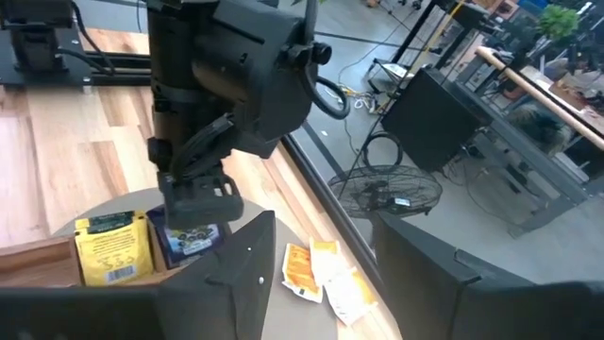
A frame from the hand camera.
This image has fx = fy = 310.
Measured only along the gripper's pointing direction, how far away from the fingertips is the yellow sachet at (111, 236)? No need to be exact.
19 centimeters
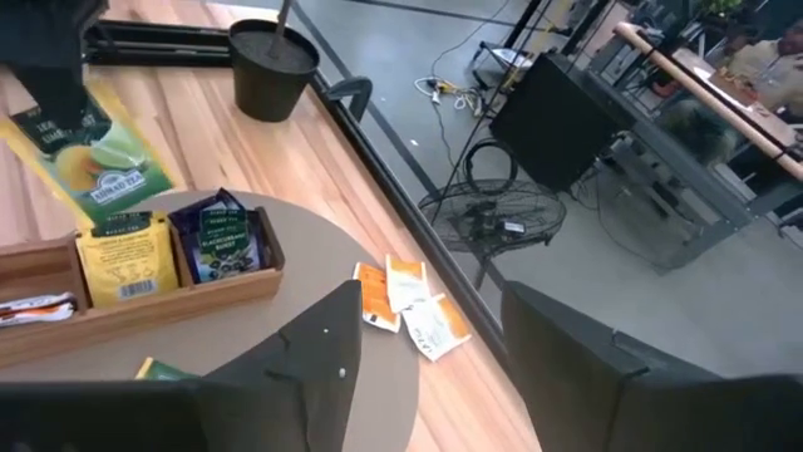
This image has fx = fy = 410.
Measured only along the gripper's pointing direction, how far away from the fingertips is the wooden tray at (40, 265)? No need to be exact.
21 centimeters
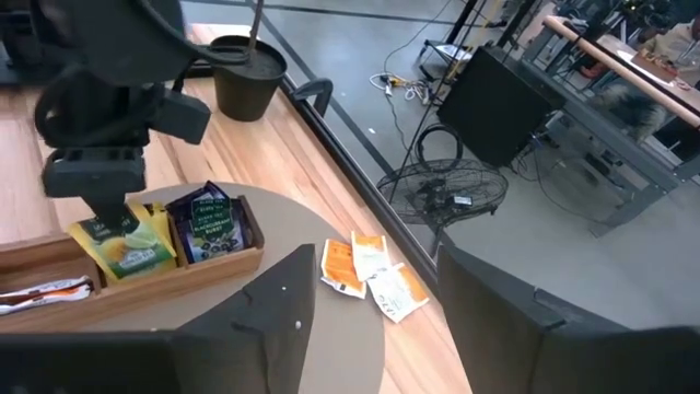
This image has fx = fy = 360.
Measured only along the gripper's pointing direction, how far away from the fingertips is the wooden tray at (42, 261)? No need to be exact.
20 centimeters
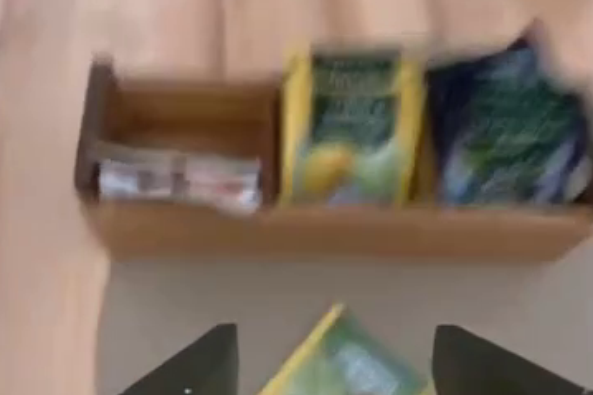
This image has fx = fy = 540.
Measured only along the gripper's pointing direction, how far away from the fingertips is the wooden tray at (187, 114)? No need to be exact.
19 centimeters
